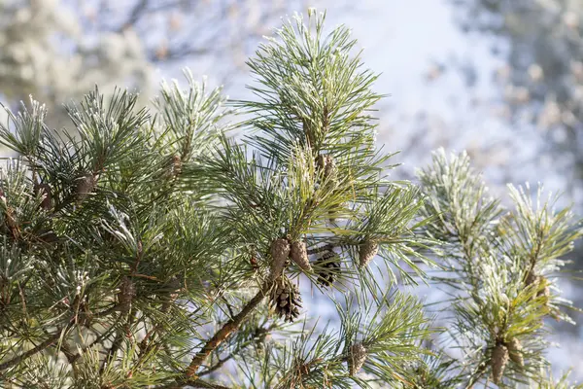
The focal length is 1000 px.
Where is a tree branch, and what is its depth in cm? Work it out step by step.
Location: (226, 330)
Edge pixels: (186, 373), (273, 281)
Span in pixels = sqrt((273 - 186)^2 + (373 - 281)^2) = 127 px
Physical span ≈ 14.1 cm
Distance = focal length * physical span / span in pixels = 1000 * 14.1 / 127 = 111.0 cm
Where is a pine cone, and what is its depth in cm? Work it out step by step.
Location: (286, 299)
Edge pixels: (281, 278), (291, 321)
Span in pixels = sqrt((291 - 281)^2 + (321 - 278)^2) = 44 px
Physical span ≈ 4.8 cm
Distance = focal length * physical span / span in pixels = 1000 * 4.8 / 44 = 109.1 cm
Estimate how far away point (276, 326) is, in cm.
129.6
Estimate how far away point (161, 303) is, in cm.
106.4
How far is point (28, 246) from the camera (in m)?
1.04
